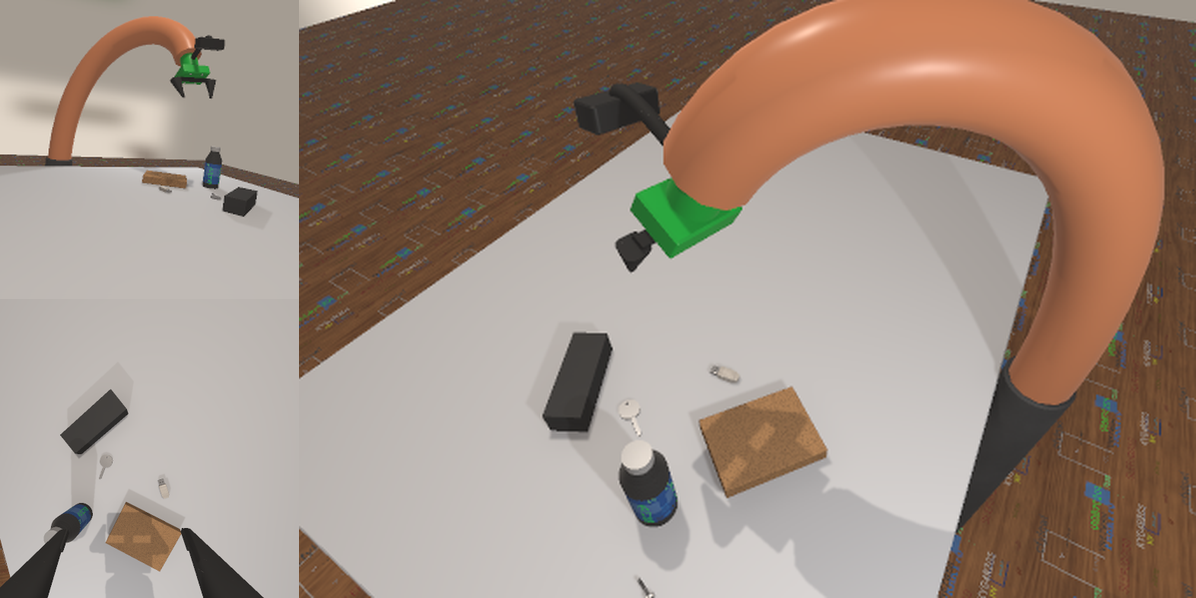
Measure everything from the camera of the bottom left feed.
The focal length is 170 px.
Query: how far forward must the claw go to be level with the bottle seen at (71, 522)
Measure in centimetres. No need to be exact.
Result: 13 cm
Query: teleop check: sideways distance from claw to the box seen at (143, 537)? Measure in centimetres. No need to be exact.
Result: 4 cm right
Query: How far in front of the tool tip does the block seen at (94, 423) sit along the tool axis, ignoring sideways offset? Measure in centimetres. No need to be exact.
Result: 26 cm
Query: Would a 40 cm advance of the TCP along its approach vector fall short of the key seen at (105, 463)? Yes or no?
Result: no
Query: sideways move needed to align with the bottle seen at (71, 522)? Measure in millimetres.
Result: 93 mm left
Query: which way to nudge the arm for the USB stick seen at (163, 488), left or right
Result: right
